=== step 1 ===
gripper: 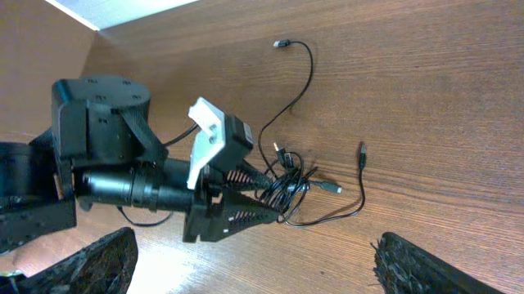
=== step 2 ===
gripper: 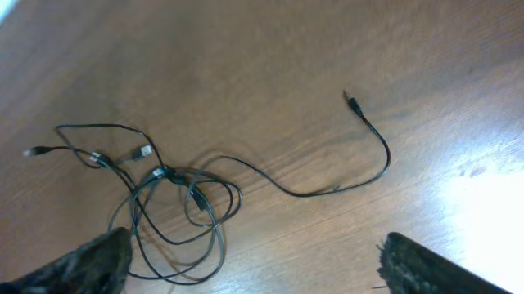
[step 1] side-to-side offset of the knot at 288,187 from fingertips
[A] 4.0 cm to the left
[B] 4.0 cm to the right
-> [B]
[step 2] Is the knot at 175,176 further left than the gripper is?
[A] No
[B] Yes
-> [B]
